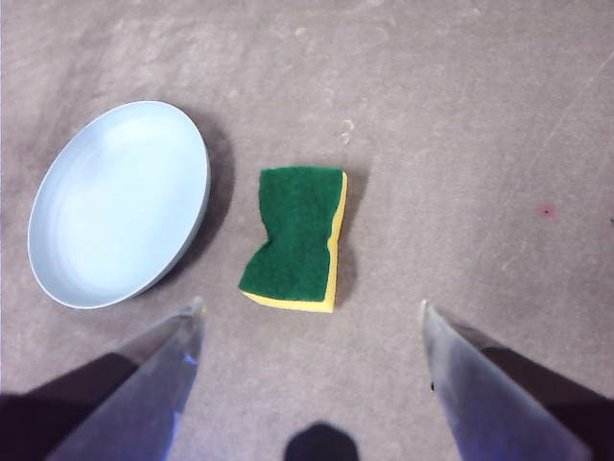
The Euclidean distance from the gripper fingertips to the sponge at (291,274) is 0.162 meters.
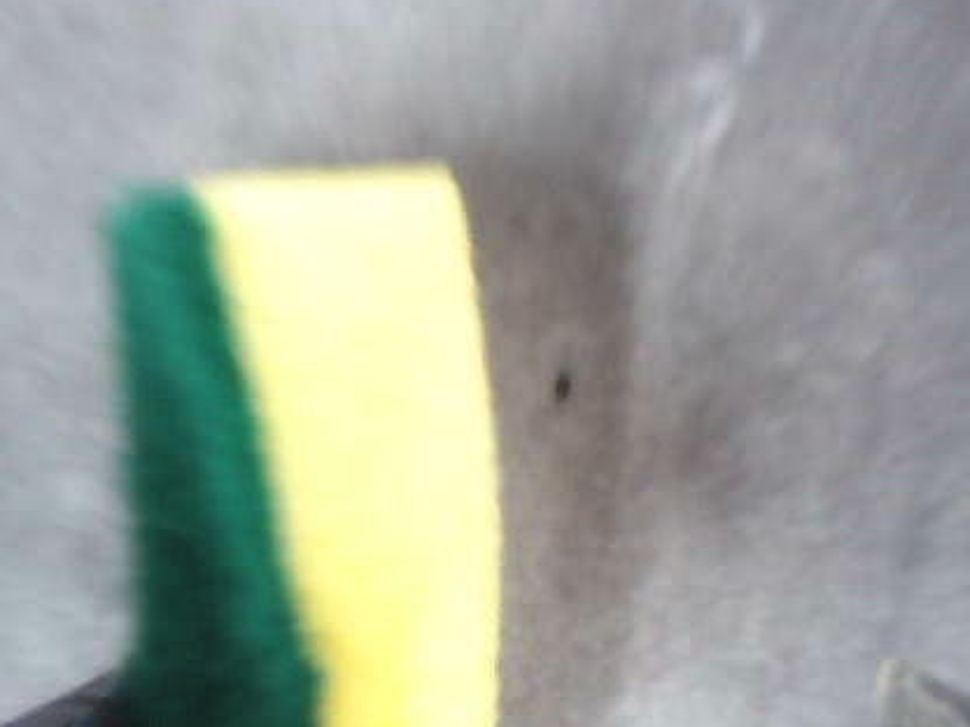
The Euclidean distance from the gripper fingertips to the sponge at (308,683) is 0.039 meters.
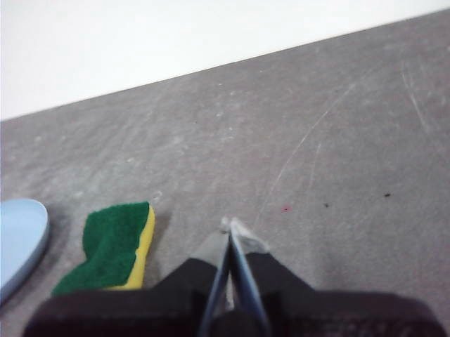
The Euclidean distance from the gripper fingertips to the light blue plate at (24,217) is 0.370 meters.
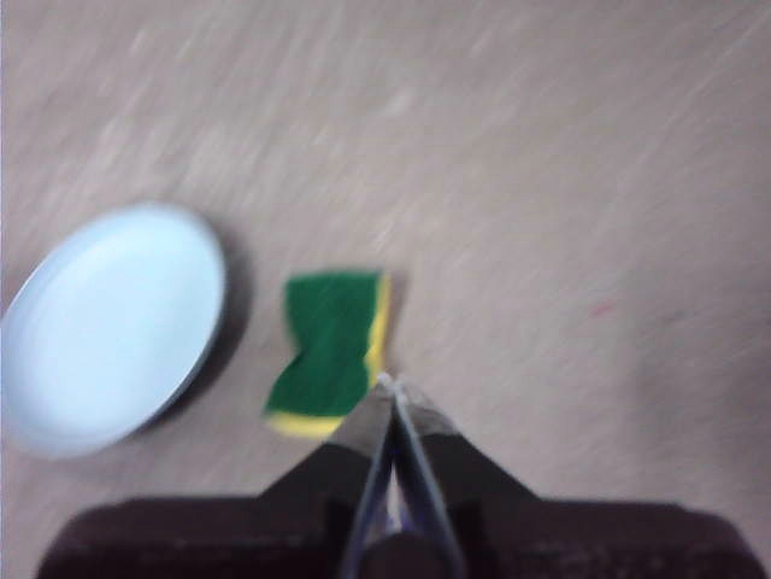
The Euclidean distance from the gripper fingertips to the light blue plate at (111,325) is 0.366 meters.
